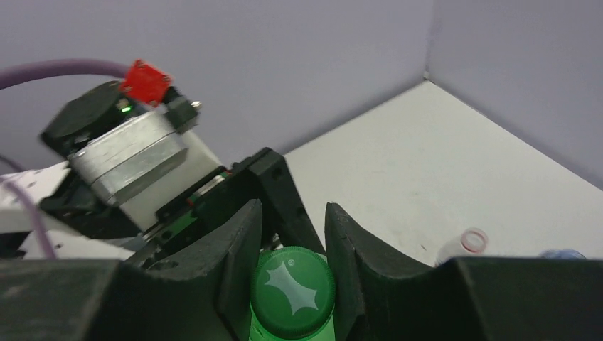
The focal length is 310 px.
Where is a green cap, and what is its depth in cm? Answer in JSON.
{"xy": [294, 280], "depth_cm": 10.5}
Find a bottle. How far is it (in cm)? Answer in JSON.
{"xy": [468, 245], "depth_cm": 42.1}
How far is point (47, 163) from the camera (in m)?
0.573
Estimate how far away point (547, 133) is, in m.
0.637
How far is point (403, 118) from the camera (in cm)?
81.5
